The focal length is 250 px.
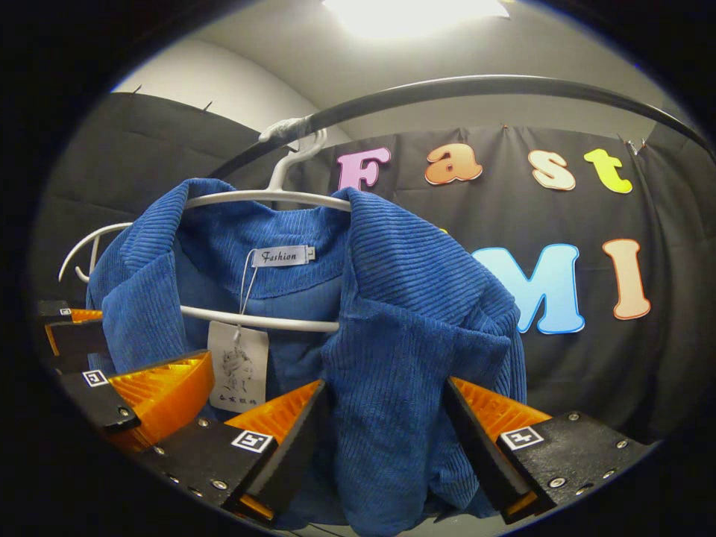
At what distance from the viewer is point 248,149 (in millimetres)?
215

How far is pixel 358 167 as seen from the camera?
103.9 centimetres

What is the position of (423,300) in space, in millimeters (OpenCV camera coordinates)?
(35, 20, 124)

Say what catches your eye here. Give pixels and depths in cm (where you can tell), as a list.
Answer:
- paper tag (237,367): 15.5 cm
- empty hanger (94,253)
- jacket (400,298): 12.3 cm

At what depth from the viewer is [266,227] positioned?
0.187 metres

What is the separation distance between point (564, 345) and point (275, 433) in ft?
2.364

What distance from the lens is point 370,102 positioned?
0.138 m

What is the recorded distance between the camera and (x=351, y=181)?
1028 mm

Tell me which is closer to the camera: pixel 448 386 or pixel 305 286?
pixel 448 386

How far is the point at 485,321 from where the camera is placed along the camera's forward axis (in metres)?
0.129

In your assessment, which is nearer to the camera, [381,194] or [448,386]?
[448,386]

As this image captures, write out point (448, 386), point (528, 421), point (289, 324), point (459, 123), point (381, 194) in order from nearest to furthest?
1. point (528, 421)
2. point (448, 386)
3. point (289, 324)
4. point (381, 194)
5. point (459, 123)

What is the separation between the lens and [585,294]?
1.472 ft

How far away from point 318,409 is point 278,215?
166mm

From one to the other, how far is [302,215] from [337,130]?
113.72 inches

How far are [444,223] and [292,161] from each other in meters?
0.696

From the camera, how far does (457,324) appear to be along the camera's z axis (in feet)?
0.403

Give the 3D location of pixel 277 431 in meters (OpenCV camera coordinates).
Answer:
(-0.040, 0.083, 0.080)
